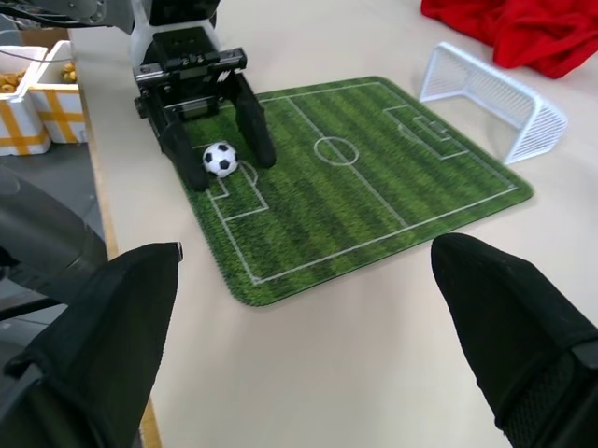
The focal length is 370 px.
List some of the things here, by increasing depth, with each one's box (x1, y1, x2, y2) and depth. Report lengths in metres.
black and white ball: [204, 142, 238, 178], 0.246 m
green soccer field mat: [186, 77, 533, 305], 0.271 m
white toy soccer goal: [420, 42, 567, 164], 0.301 m
red cloth: [421, 0, 598, 78], 0.436 m
white foam box: [29, 40, 87, 143], 1.282 m

